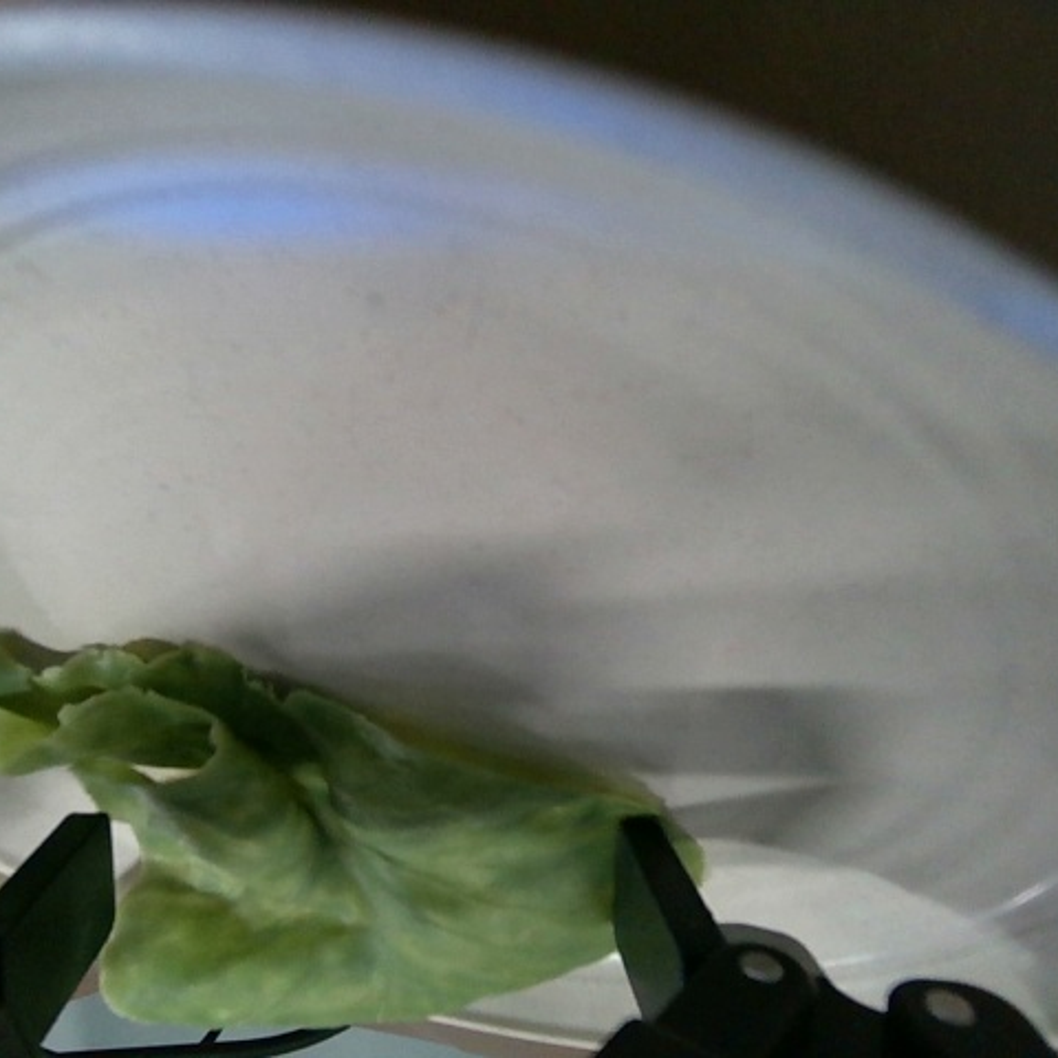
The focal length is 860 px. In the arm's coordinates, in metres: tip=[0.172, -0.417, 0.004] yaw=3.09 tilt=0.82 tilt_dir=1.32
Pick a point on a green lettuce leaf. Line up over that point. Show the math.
Green lettuce leaf: pixel (322, 849)
Going straight down, the gripper lands at: (365, 861)
Offset right in the image ≈ -0.004 m
Offset up in the image ≈ 0.023 m
Image right, in the arm's axes = (cos(yaw), sin(yaw)) = (cos(3.09), sin(3.09)) = (-0.999, 0.052)
Image up, in the arm's axes = (-sin(yaw), cos(yaw)) = (-0.052, -0.999)
Move = offset right * image right + offset up * image up = -0.004 * (-0.999, 0.052) + 0.023 * (-0.052, -0.999) = (0.003, -0.023) m
Goal = tip + move = (0.172, -0.417) + (0.003, -0.023) = (0.175, -0.440) m
Length of the move = sqrt(0.003^2 + (-0.023)^2) = 0.023 m
Lined up already (within 0.02 m)? 0.023 >= 0.02, so no
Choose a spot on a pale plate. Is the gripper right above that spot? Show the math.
Pale plate: pixel (477, 397)
Going straight down, the gripper lands at: (365, 861)
Offset right in the image ≈ 0.016 m
Offset up in the image ≈ 0.114 m
Image right, in the arm's axes = (cos(yaw), sin(yaw)) = (cos(3.09), sin(3.09)) = (-0.999, 0.052)
Image up, in the arm's axes = (-sin(yaw), cos(yaw)) = (-0.052, -0.999)
Move = offset right * image right + offset up * image up = 0.016 * (-0.999, 0.052) + 0.114 * (-0.052, -0.999) = (-0.022, -0.113) m
Goal = tip + move = (0.172, -0.417) + (-0.022, -0.113) = (0.150, -0.530) m
Length of the move = sqrt((-0.022)^2 + (-0.113)^2) = 0.115 m
Lined up (within 0.02 m)? 0.115 >= 0.02, so no
